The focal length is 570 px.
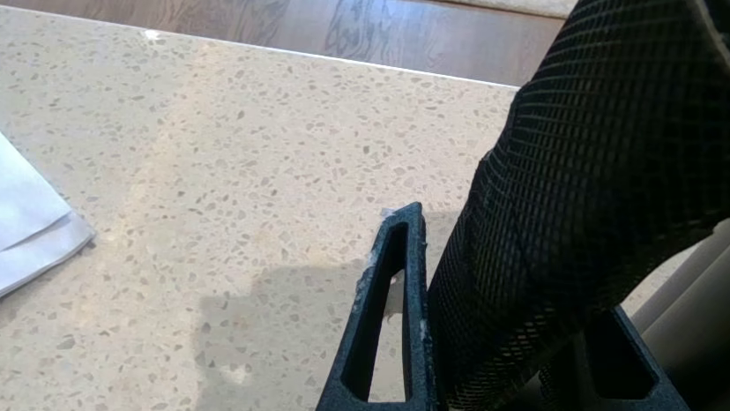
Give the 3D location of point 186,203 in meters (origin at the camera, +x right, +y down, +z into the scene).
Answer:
(-0.086, 0.000, 0.291)

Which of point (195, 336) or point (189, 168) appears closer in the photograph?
point (195, 336)

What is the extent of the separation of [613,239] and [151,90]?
316 mm

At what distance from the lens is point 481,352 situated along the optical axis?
9.3 centimetres

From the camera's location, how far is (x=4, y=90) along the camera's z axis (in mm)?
337

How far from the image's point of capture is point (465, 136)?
12.11 inches

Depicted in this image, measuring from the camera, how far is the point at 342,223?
281mm

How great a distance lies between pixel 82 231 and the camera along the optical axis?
0.279m

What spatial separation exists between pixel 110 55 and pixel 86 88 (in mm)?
28

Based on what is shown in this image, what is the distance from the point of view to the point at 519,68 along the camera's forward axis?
1490mm

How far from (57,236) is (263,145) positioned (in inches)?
4.11

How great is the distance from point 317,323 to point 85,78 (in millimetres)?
202

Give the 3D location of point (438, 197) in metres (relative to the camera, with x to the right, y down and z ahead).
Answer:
(0.037, -0.004, 0.286)

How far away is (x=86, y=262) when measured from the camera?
0.274 meters

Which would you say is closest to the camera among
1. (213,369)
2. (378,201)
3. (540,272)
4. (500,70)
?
(540,272)

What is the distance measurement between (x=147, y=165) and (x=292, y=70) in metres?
0.097

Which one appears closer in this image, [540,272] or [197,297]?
[540,272]

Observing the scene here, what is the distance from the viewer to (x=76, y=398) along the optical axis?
238 mm

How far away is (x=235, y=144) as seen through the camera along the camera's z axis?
1.022 ft

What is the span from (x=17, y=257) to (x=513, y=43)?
1467 millimetres

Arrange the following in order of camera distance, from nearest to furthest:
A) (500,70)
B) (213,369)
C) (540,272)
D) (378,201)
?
(540,272)
(213,369)
(378,201)
(500,70)

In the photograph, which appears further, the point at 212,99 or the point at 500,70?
the point at 500,70

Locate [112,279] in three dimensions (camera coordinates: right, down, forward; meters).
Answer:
(-0.113, 0.034, 0.268)
